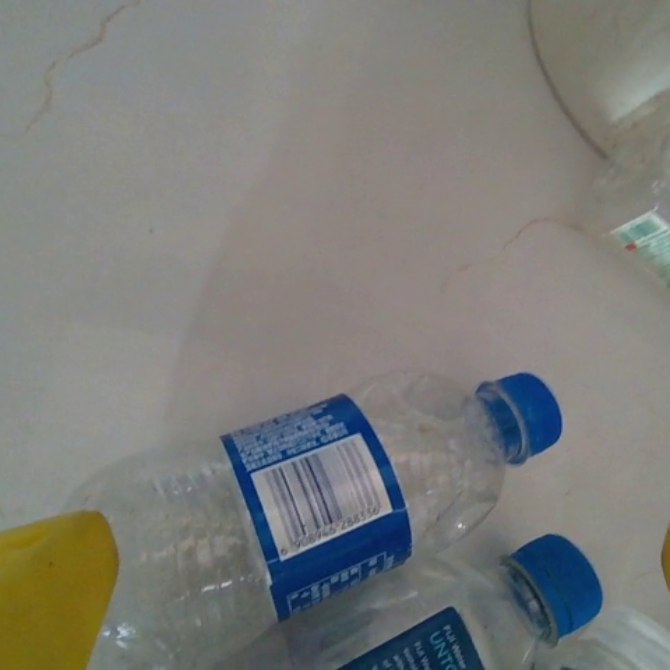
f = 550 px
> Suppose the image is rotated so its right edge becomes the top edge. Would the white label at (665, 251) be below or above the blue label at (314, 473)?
above
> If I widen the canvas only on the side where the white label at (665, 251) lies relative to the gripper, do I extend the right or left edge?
right
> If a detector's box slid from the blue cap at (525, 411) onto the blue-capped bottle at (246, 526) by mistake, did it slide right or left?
left
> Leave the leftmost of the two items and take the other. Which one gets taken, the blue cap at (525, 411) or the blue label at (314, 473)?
the blue cap
